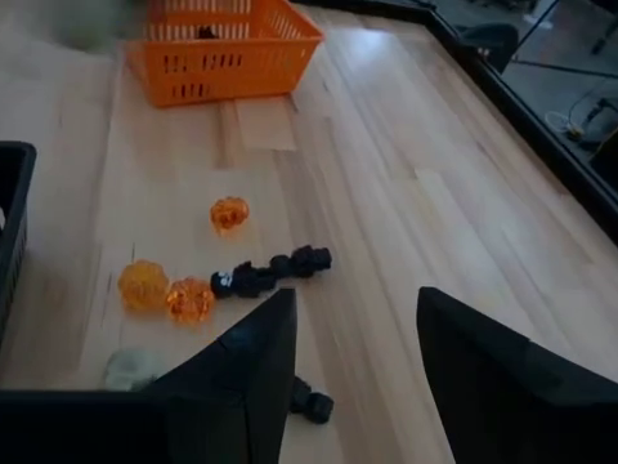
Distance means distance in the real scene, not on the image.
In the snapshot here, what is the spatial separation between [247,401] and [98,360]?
0.505 ft

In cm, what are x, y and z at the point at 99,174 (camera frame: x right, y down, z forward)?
(-13.0, -3.6, 26.2)

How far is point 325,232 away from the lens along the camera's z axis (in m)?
0.273

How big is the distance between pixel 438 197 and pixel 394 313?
12.5 cm

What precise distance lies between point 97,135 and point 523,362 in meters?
0.295

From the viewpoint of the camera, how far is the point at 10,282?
17.2 cm

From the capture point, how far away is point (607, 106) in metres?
2.759

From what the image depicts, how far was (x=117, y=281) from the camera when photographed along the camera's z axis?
215 mm

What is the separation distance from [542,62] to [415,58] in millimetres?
3256

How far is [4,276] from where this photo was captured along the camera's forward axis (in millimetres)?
152

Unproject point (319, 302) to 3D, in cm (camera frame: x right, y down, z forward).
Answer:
(0.6, 3.9, 23.4)

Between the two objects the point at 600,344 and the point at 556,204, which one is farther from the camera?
the point at 556,204

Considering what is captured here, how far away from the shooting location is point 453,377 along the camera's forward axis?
83mm

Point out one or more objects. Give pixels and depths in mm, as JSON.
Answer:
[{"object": "dark frame rail", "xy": [550, 148], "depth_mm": 400}]

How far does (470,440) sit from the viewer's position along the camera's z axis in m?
0.077

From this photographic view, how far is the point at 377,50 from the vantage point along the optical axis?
0.497 m

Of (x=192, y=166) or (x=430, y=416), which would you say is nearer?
(x=430, y=416)
